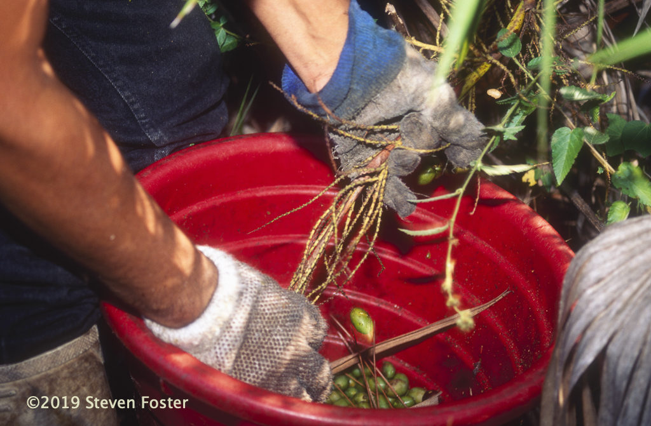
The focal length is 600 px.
[INFO] greater longest dimension the green leaf at pixel (505, 169) vs the white knit glove cuff at pixel (212, 310): the white knit glove cuff
[INFO] nearer to lens (the green leaf at pixel (505, 169) / the white knit glove cuff at pixel (212, 310)): the white knit glove cuff
[INFO] the gray work glove at pixel (256, 333) z-depth: 20.4in
[INFO] estimated width of the gray work glove at pixel (256, 333): 3.5in
[INFO] distance the green leaf at pixel (505, 169) to the gray work glove at pixel (256, 333): 11.0in
